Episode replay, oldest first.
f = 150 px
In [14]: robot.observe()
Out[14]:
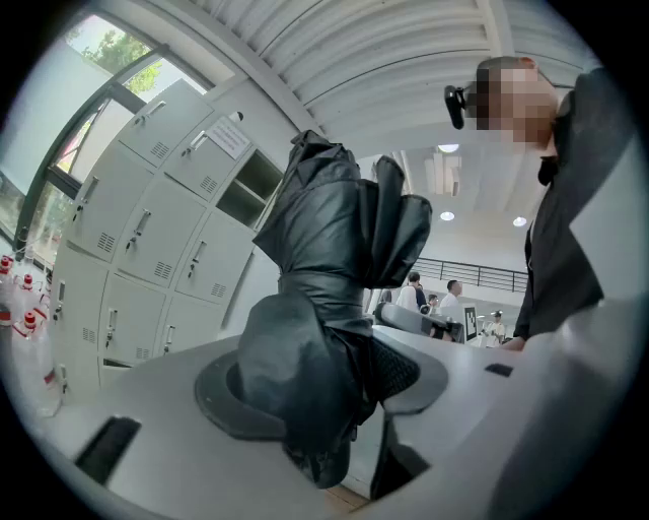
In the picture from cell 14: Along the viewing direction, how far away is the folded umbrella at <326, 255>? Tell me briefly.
Around 9.6 cm.
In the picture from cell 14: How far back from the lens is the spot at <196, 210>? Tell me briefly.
Looks like 57.8 cm.
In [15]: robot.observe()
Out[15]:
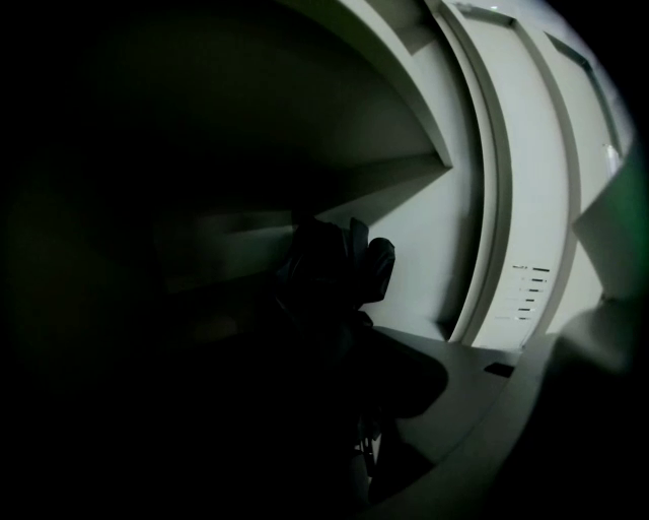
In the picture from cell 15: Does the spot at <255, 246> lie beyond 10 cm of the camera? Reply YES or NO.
YES
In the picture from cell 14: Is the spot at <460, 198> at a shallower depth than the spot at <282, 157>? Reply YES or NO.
NO
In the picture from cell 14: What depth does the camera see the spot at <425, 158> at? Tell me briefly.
336.9 cm or so.
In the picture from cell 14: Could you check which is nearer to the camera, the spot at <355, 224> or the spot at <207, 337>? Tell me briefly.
Going with the spot at <355, 224>.
